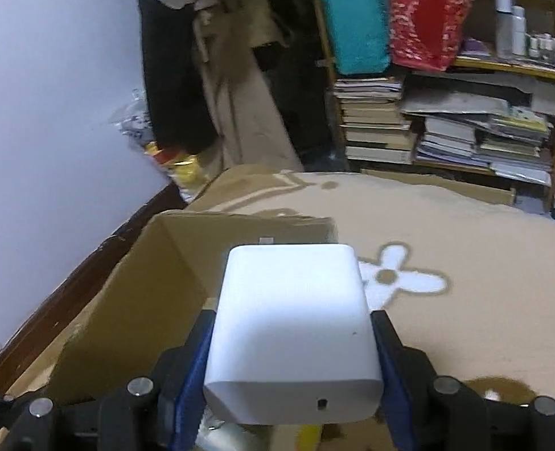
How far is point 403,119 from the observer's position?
0.934m

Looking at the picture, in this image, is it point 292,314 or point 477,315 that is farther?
point 477,315

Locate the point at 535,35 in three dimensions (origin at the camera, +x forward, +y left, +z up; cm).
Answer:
(65.2, -68.9, 52.1)

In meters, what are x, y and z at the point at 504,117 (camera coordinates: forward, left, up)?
(0.792, -0.623, 0.303)

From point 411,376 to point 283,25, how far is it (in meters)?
1.101

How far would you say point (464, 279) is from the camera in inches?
11.31

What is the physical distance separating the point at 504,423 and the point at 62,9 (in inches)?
48.86

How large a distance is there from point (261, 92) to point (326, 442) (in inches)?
37.14

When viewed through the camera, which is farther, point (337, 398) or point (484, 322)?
point (484, 322)

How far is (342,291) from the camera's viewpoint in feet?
0.361

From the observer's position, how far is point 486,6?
0.718m

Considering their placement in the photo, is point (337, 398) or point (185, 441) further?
point (337, 398)

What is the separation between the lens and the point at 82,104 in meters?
0.945

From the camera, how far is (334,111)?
1018mm

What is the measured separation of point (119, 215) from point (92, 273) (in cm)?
22.9

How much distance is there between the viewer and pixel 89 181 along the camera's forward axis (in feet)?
3.434

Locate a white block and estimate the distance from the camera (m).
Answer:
[291,335], 0.101 m

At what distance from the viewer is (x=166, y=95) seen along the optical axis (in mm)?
922
